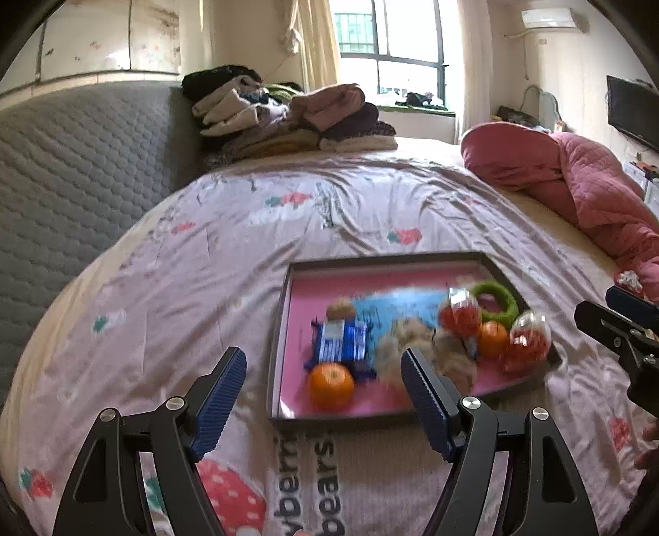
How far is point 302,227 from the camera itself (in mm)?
494

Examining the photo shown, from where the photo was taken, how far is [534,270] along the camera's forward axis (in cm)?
35.2

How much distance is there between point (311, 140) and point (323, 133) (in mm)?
79

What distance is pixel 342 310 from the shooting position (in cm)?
27.9

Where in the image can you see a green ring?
(495, 300)

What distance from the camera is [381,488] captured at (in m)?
0.14

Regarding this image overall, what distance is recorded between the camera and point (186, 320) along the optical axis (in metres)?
0.30

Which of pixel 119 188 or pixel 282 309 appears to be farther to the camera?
pixel 119 188

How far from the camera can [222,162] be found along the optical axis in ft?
3.67

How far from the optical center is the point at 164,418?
0.06 meters

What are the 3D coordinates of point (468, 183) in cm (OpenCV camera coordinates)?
(40.9, -25.3, 65.1)

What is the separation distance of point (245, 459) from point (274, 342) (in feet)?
0.39

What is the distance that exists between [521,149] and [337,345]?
34.67 inches

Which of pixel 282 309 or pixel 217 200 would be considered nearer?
pixel 282 309

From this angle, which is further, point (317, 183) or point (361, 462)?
point (317, 183)

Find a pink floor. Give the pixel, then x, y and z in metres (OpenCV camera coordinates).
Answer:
[302,303], at (-0.034, 0.045, 0.328)

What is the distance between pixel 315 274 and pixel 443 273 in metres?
0.19

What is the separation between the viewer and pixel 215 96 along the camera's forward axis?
101.0cm

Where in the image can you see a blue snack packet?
(341, 345)

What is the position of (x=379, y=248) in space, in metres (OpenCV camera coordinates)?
(0.084, -0.034, 0.430)
